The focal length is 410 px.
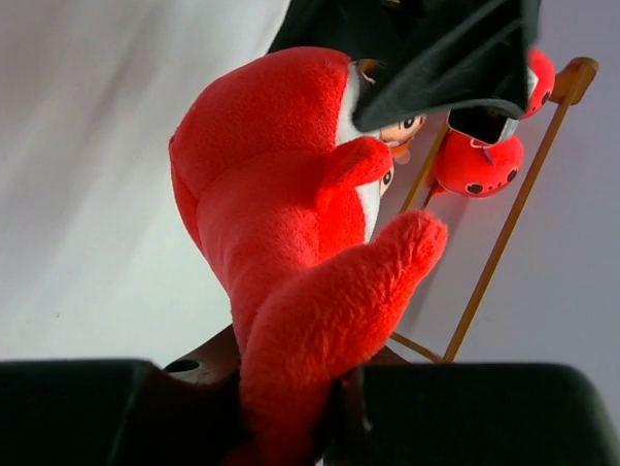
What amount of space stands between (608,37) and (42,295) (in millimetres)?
908

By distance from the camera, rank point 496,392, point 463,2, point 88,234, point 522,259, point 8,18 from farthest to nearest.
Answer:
1. point 522,259
2. point 88,234
3. point 8,18
4. point 463,2
5. point 496,392

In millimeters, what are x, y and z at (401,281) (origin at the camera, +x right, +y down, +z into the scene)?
(15, 8, 69)

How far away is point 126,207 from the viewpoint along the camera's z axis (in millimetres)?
337

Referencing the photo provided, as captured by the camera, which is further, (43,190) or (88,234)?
(88,234)

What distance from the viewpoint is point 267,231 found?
0.112 meters

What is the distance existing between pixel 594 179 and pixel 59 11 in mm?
735

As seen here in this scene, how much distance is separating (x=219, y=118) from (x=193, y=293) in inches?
13.93

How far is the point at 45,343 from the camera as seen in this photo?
322 millimetres

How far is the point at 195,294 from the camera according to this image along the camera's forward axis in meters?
0.476

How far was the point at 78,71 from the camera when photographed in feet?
0.850

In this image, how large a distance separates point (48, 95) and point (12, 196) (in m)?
0.067

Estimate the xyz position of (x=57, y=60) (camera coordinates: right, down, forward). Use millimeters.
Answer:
(-152, -104, 245)

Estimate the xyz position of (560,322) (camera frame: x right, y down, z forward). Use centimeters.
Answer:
(38.6, 13.7, 61.5)

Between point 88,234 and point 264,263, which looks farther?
point 88,234

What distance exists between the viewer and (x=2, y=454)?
30 mm

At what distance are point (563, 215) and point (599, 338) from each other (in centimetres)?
19.4

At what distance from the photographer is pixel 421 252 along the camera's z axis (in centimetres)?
7.1

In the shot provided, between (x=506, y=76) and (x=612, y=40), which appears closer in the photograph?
(x=506, y=76)

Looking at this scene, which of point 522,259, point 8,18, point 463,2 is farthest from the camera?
point 522,259

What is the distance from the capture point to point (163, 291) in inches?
16.63

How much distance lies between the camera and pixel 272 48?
0.213 meters

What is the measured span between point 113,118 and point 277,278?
258 mm
